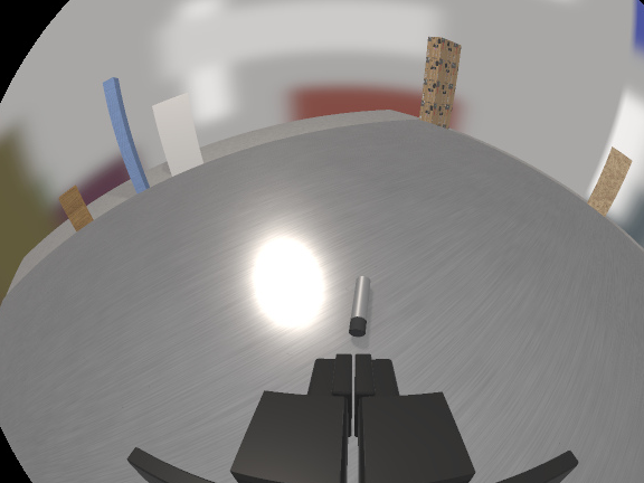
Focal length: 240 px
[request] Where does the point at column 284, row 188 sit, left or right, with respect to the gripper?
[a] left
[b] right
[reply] a
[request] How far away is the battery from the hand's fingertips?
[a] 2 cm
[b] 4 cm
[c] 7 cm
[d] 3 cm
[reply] c
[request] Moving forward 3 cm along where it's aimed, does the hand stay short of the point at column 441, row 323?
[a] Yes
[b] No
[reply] a
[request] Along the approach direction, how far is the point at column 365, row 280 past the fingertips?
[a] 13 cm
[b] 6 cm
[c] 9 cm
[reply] c
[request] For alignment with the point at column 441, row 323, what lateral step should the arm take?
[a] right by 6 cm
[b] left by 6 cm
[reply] a
